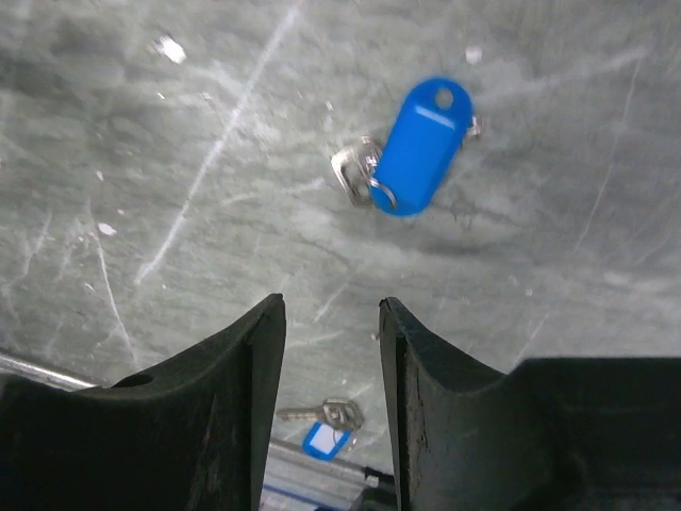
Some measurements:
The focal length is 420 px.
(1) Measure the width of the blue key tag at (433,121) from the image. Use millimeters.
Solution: 22 millimeters
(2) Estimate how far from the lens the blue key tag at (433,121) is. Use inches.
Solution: 5 inches
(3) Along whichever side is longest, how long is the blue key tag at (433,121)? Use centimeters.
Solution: 5 centimeters
